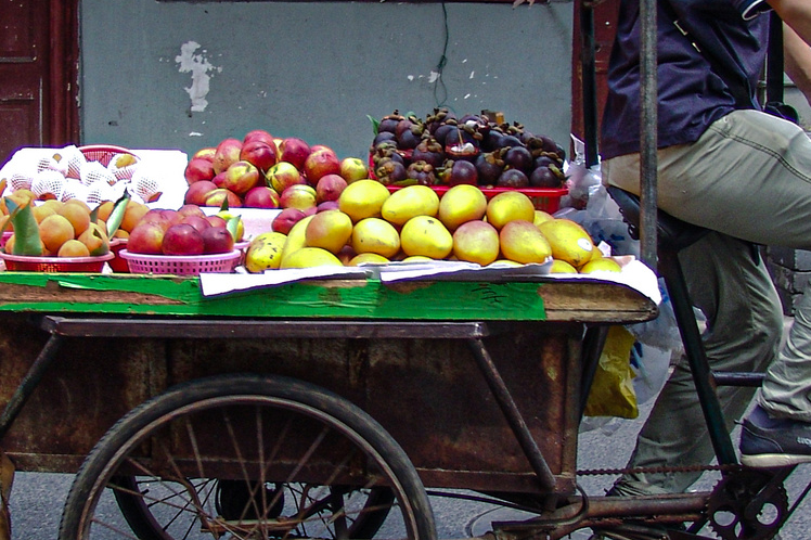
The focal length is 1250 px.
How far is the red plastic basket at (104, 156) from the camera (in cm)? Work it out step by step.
Opposite edges: (83, 155), (136, 157)
Physical size ≈ 15.3 cm
Size in pixels = √((136 - 83)² + (157 - 155)²) = 53 px
Depth = focal length × physical size / size in pixels = 1250 × 15.3 / 53 = 360.8 cm
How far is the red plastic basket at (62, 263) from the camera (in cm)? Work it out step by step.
Opposite edges: (0, 257), (112, 259)
Physical size ≈ 23.9 cm
Size in pixels = √((112 - 0)² + (259 - 257)²) = 112 px
Depth = focal length × physical size / size in pixels = 1250 × 23.9 / 112 = 266.7 cm
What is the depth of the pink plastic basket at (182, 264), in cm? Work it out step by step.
Opposite edges: (127, 264), (240, 261)
Physical size ≈ 23.4 cm
Size in pixels = √((240 - 127)² + (264 - 261)²) = 113 px
Depth = focal length × physical size / size in pixels = 1250 × 23.4 / 113 = 258.8 cm
